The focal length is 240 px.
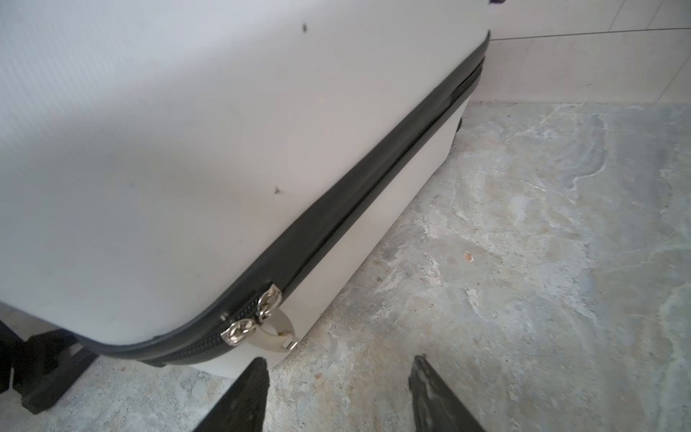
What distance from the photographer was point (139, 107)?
62mm

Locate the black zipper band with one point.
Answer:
(373, 180)

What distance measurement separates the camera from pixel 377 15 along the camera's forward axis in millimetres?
102

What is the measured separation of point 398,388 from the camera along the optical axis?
0.579 feet

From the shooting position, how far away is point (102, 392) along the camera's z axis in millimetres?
207

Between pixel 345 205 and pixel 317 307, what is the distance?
0.302ft

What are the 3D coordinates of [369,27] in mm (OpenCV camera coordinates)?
(15, -80, 101)

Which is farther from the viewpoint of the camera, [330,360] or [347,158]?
[330,360]

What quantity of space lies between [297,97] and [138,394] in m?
0.254

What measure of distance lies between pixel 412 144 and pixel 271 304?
5.55 inches

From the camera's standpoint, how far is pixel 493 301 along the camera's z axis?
0.671ft

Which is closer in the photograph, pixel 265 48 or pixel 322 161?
pixel 265 48

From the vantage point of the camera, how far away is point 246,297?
11.2 cm

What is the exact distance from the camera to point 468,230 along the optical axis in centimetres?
25.2

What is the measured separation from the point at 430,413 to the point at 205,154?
9.8cm

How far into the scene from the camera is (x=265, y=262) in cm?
11.3

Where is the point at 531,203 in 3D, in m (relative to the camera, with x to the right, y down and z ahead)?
(0.214, -0.029, 0.261)

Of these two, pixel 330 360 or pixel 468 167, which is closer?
pixel 330 360
